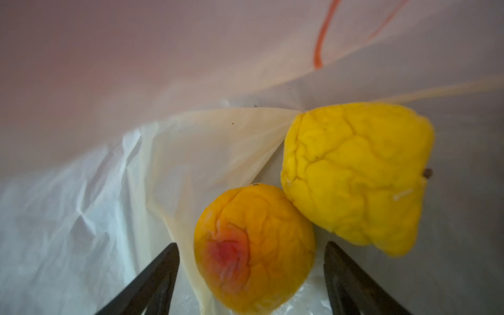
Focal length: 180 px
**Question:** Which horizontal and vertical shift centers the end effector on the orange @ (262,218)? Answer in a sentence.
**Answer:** I'd say 0.2 inches to the right and 1.1 inches up.

